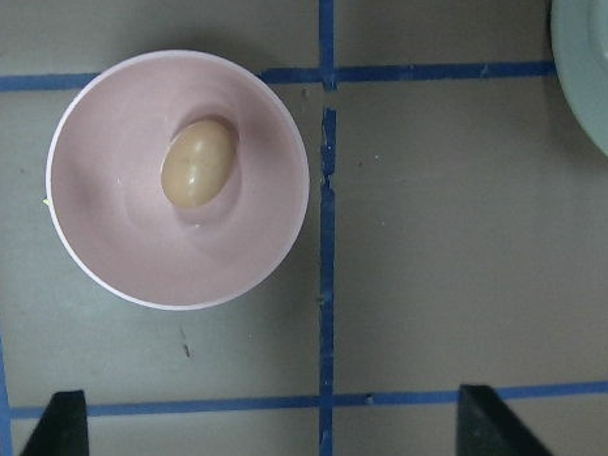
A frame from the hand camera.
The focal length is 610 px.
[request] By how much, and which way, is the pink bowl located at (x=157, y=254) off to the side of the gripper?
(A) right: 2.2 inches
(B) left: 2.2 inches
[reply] B
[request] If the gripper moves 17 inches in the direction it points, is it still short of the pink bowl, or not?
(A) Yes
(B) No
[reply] B
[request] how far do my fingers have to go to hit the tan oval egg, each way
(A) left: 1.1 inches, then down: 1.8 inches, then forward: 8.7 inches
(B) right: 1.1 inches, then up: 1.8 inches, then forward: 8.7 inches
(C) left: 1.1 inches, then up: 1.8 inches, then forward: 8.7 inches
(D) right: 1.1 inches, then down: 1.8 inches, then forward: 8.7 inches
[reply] C
